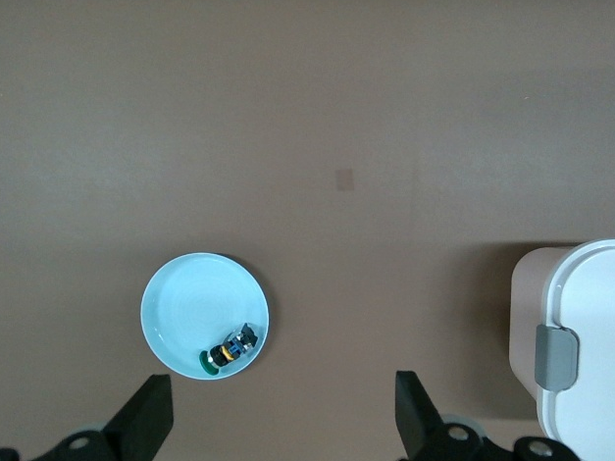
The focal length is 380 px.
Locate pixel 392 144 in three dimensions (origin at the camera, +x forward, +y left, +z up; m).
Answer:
(0.520, -0.116, 0.117)

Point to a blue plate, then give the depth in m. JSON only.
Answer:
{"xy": [180, 302], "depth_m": 0.552}

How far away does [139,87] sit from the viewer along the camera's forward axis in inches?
21.10

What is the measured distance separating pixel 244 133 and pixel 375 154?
0.183m

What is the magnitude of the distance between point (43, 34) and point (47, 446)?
2.021 feet

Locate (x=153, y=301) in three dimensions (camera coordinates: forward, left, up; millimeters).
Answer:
(548, 223, -103)

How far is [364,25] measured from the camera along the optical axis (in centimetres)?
51.0

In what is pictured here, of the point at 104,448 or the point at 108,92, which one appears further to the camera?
the point at 108,92

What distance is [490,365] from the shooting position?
0.533m

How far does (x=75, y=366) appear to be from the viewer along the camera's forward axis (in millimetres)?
574

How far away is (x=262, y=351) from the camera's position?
1.814 feet

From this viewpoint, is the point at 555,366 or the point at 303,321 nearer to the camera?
the point at 555,366

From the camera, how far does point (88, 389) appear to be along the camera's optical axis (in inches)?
22.63

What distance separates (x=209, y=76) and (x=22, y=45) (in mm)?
273

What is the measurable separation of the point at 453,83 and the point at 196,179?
14.78 inches

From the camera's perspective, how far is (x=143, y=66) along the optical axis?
1.750ft

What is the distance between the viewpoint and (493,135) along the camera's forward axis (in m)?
0.510

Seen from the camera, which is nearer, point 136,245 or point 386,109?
point 386,109
